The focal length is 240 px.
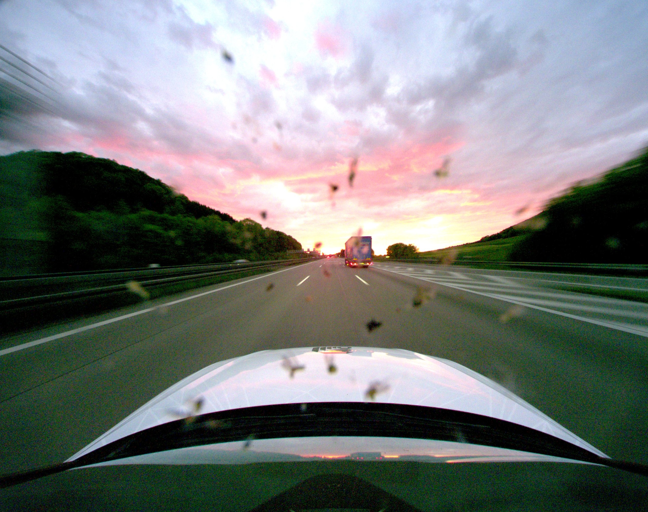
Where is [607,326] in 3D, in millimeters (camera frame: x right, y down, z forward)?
(5564, 1419, 4841)

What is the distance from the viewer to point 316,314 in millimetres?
6330

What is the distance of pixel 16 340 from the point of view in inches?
184

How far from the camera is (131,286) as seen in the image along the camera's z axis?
830cm

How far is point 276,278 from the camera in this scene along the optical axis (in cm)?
1779

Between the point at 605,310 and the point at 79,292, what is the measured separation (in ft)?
45.4

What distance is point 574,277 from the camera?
13740 mm

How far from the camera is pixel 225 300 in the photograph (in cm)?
877

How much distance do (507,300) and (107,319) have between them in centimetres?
1141

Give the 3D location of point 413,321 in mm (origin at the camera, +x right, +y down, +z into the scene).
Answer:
(1950, 1511, 5542)

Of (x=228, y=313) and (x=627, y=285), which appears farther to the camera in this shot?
(x=627, y=285)

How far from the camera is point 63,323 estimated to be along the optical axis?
6.04 metres

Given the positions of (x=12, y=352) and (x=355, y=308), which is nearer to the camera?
(x=12, y=352)

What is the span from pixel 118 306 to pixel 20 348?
13.4 ft

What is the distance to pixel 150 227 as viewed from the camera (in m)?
53.5

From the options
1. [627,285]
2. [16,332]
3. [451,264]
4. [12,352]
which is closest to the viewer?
[12,352]

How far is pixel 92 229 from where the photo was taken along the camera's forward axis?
47444 millimetres

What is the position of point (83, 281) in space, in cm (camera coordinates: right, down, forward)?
(-729, 79, 722)

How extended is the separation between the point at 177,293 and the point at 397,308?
31.5ft

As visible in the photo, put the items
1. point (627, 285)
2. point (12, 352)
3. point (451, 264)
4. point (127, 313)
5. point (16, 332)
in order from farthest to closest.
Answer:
point (451, 264)
point (627, 285)
point (127, 313)
point (16, 332)
point (12, 352)

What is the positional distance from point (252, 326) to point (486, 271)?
2129cm

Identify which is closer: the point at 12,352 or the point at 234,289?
the point at 12,352

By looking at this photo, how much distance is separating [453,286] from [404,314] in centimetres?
636
